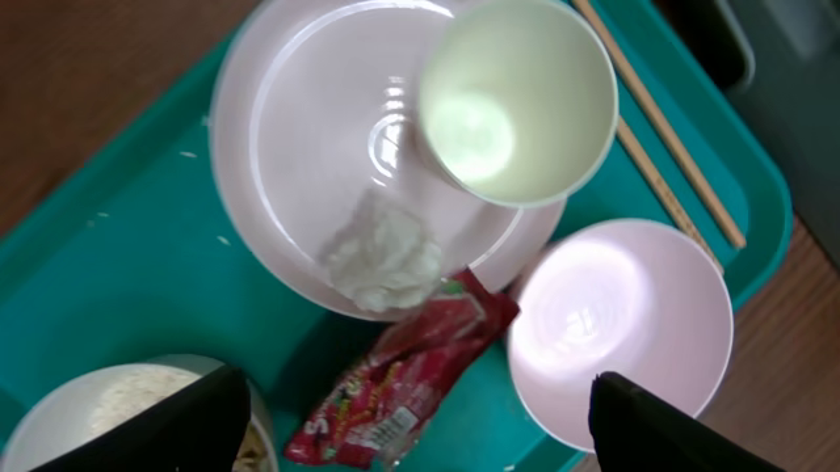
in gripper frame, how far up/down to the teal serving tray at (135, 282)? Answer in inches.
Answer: The gripper's vertical error to the teal serving tray at (135, 282), expressed in its own frame, is 2.0 inches down.
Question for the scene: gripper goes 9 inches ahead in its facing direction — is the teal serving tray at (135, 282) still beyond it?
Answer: No
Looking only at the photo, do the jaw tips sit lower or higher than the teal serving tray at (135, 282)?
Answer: In the photo, the jaw tips appear lower than the teal serving tray at (135, 282).
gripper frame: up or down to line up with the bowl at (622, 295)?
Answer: For pointing at the bowl at (622, 295), the required vertical shift in the end effector's frame is down.
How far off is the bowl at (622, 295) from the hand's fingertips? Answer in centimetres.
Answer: roughly 20.7 centimetres
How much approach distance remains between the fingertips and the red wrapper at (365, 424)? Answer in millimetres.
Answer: Looks like 88 millimetres.
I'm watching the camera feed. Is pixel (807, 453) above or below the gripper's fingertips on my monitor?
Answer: Pixel (807, 453) appears below the gripper's fingertips in the camera image.
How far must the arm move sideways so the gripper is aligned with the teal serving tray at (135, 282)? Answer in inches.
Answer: 6.1 inches left to line up with the teal serving tray at (135, 282).
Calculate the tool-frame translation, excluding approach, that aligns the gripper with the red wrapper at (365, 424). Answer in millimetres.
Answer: To line the gripper up with the red wrapper at (365, 424) in its own frame, it should move 30 millimetres left and 116 millimetres down.
